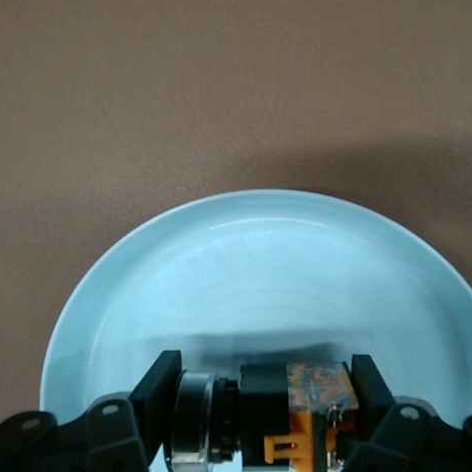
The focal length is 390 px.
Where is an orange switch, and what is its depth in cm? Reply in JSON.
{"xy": [304, 407], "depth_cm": 12.8}
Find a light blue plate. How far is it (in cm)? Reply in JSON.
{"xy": [268, 261], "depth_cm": 15.4}
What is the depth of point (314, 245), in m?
0.151
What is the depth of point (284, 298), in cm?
15.6
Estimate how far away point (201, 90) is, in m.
0.156
